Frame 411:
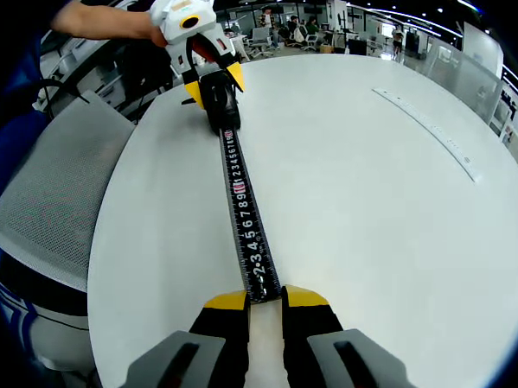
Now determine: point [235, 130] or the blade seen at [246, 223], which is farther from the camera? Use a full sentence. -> Depth comparison of point [235, 130] and the blade seen at [246, 223]: the farther is point [235, 130].
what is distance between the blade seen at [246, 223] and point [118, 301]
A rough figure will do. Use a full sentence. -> The estimated distance from point [118, 301] to the blade seen at [246, 223] is 7 in.
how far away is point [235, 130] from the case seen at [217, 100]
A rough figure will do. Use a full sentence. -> A string stretched from the case seen at [217, 100] to point [235, 130] would measure 2 in.
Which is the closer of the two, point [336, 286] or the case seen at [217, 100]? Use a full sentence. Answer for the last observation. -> Comparing point [336, 286] with the case seen at [217, 100], the nearer to the camera is point [336, 286].
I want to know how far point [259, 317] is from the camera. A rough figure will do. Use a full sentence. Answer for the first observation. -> Looking through the camera, point [259, 317] is about 4 in away.
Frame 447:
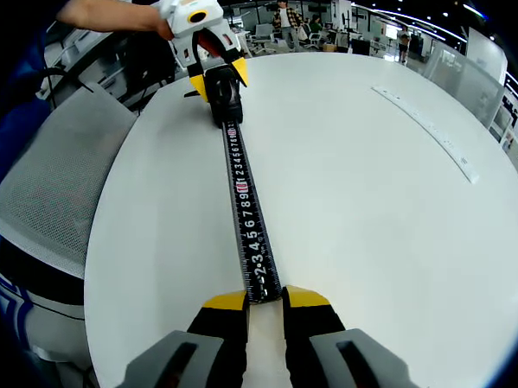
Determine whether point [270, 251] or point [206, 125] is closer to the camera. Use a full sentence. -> Checking point [270, 251] against point [206, 125], the one with less depth is point [270, 251].
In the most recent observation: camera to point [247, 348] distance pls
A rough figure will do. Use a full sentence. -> Looking through the camera, point [247, 348] is about 4 in away.
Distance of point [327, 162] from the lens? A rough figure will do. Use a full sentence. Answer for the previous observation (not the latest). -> The scene depth at point [327, 162] is 8 in.
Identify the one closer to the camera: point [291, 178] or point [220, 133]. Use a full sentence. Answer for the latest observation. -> Comparing how far point [291, 178] and point [220, 133] are from the camera, the nearer is point [291, 178].
